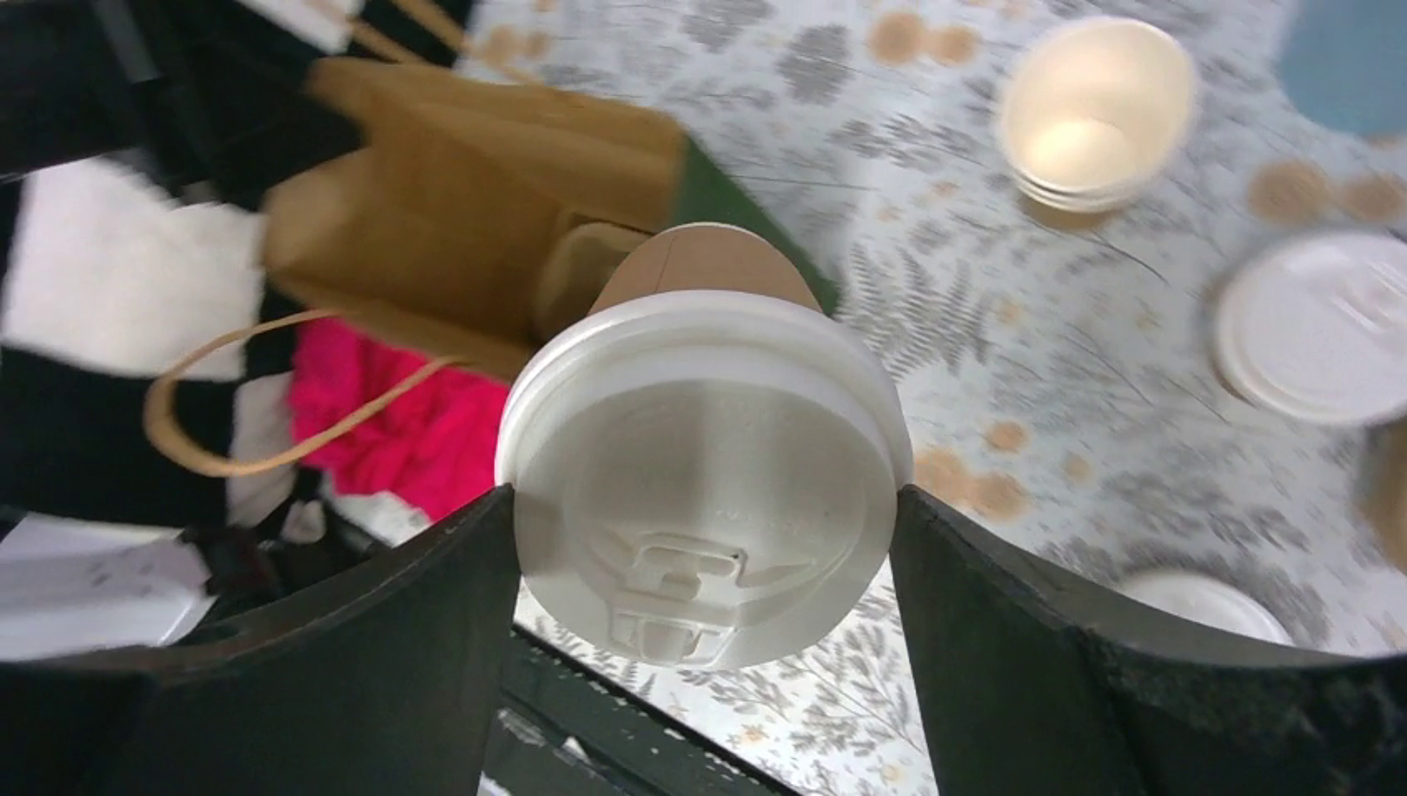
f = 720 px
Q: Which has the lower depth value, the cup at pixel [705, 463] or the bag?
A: the cup
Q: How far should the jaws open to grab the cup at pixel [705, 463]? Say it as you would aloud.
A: eight centimetres
